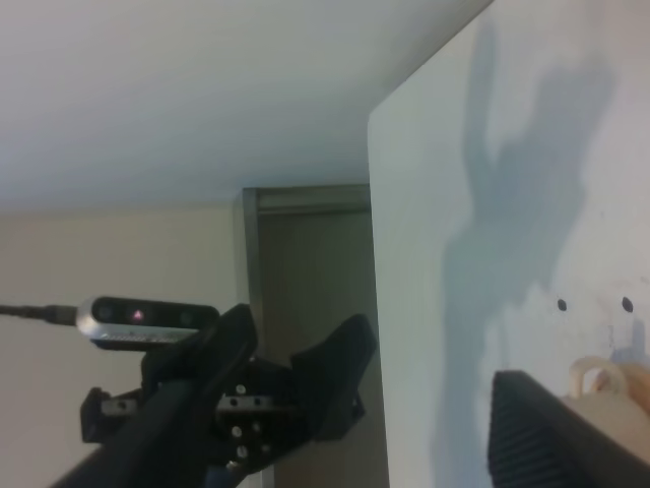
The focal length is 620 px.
Depth reading at the spot at (506,187), in cm? Answer in a sentence.
Answer: The spot at (506,187) sits about 43.2 cm away.
What is the depth value of the spot at (35,212), in cm? Answer in a sentence.
Answer: The depth is 100.2 cm.
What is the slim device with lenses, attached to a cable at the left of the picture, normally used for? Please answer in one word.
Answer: Imaging
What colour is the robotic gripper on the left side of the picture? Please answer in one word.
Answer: Black
How much farther away does the spot at (74,214) sit than the spot at (608,102), in cm? Answer in a sentence.
Answer: The spot at (74,214) is farther by 71.3 cm.
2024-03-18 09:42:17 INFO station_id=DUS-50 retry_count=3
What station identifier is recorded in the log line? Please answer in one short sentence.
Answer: The recorded station identifier is DUS-50.
What is the distance between the camera and the cup at pixel (594,378), in cm? Answer in a sentence.
Answer: I'd estimate 29.8 cm.
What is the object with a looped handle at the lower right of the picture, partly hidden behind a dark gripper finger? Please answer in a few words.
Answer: A light-coloured cup
